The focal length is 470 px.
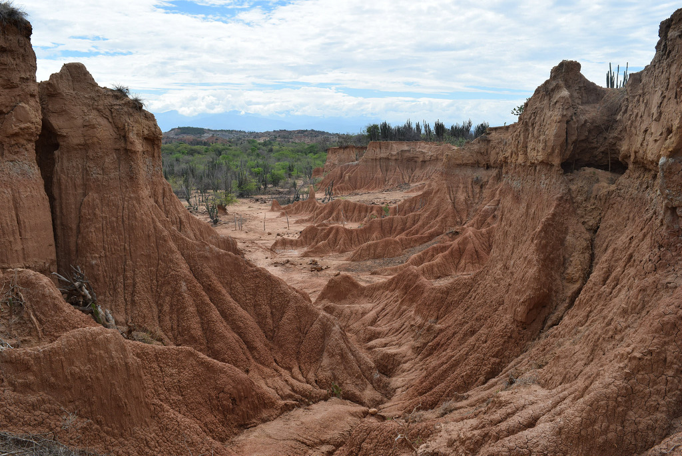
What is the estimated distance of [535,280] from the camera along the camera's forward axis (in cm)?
1154

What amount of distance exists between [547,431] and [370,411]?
18.2 ft

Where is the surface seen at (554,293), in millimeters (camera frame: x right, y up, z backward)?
(5260, -1600, -11516)

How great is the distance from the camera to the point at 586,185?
12383 millimetres

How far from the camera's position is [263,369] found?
1197 cm

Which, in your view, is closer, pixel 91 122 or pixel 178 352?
pixel 178 352

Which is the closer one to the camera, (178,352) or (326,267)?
(178,352)

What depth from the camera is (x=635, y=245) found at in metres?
8.93

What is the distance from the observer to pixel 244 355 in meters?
11.8

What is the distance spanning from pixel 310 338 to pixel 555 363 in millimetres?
6497

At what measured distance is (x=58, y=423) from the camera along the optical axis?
24.8 ft

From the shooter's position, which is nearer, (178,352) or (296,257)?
(178,352)

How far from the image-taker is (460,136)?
222 ft

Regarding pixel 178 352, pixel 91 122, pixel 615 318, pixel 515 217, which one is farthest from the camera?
pixel 515 217

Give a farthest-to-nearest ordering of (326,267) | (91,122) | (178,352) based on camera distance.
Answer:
(326,267), (91,122), (178,352)

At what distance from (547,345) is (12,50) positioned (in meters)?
13.3

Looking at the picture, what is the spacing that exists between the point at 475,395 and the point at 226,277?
23.5ft

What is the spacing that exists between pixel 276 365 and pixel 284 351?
0.48m

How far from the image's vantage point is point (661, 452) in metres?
5.66

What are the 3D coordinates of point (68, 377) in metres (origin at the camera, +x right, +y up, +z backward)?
(-4.61, -2.53, -7.92)

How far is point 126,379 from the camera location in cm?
837

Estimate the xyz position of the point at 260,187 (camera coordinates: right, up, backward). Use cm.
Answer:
(-1137, 566, -6569)

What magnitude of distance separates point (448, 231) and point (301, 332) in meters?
17.7
